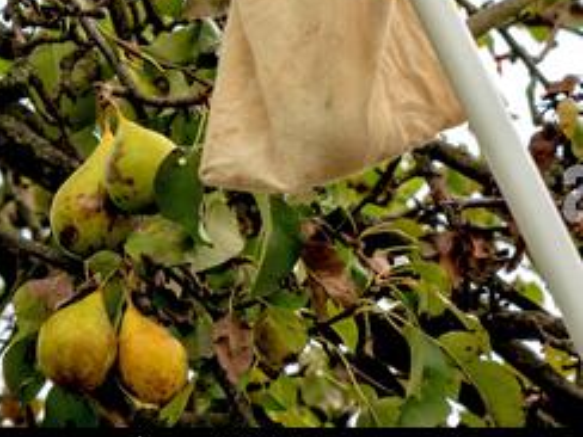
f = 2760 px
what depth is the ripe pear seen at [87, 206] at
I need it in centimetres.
184.2
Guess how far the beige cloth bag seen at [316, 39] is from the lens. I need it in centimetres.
156.7
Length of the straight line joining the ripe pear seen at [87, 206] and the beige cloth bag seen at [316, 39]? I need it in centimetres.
33.5
